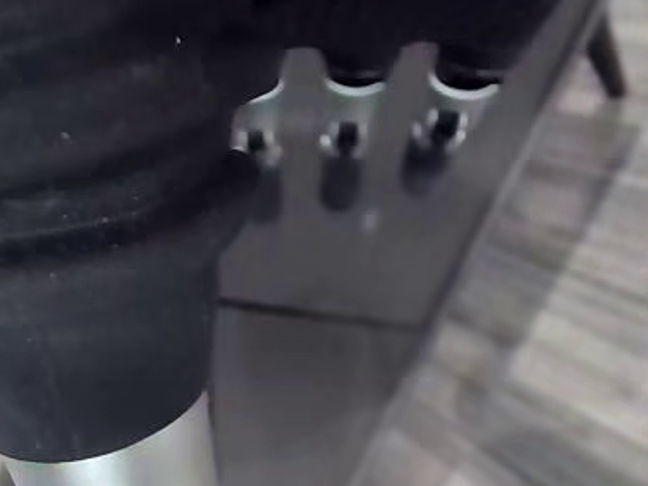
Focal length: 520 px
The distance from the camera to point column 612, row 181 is sixty-one centimetres.
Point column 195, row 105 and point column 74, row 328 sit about three centimetres from each other.
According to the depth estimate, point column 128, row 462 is seven centimetres from the camera.
